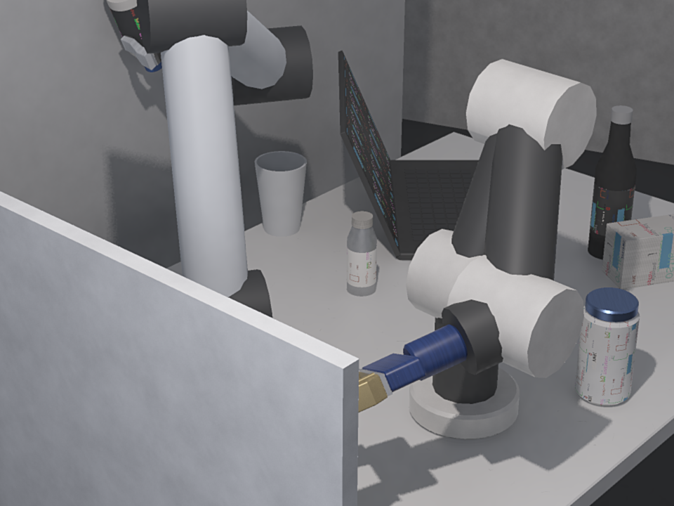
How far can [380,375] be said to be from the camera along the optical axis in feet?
4.74

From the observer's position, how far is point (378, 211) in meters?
2.06

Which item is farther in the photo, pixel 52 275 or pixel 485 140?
pixel 485 140

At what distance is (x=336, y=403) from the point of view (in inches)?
45.34

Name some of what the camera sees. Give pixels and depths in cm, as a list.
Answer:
- bottle (613, 181): 203.9 cm

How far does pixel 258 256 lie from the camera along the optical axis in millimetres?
2106

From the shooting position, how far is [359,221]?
1.95 meters

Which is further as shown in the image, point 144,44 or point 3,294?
point 144,44

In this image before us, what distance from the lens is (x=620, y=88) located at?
4.22 meters

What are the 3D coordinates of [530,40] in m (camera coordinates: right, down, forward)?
(0.591, -0.649, 4.270)

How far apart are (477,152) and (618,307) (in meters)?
0.80

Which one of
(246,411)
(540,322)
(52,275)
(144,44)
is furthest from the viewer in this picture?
(144,44)

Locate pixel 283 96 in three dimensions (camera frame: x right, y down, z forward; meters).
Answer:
(-0.072, -0.210, 1.880)

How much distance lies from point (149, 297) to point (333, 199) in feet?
3.36

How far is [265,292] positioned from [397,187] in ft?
2.37

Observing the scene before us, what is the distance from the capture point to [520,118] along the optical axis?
1589 millimetres

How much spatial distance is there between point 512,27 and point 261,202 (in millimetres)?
2303

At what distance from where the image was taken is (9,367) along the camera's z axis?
1502mm
